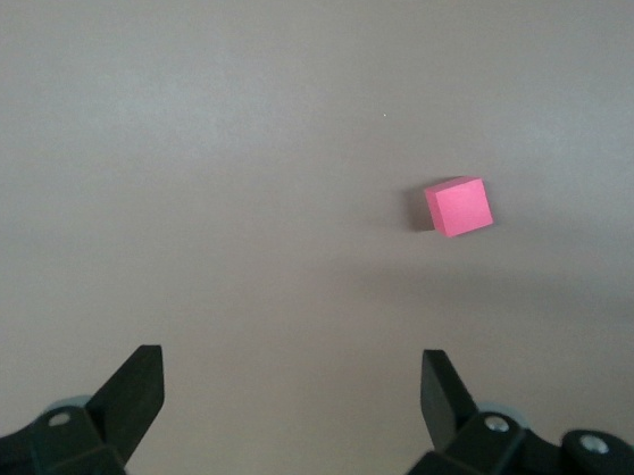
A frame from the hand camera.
The arm brings its fingertips to the pink cube by translating the gripper 7.0 in right, 1.4 in up and 15.0 in forward.
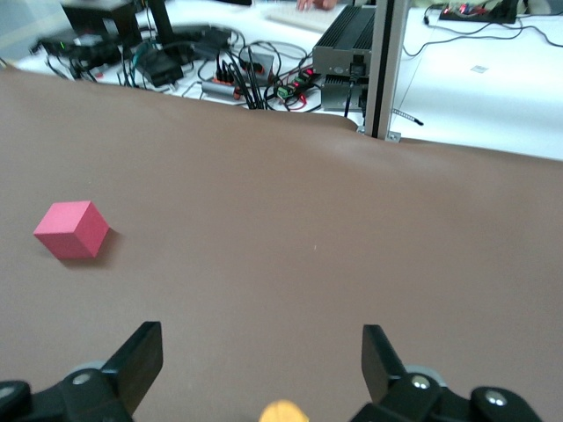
The arm brings its fingertips to the pink cube by translating the gripper 10.7 in left, 0.7 in up and 11.4 in forward.
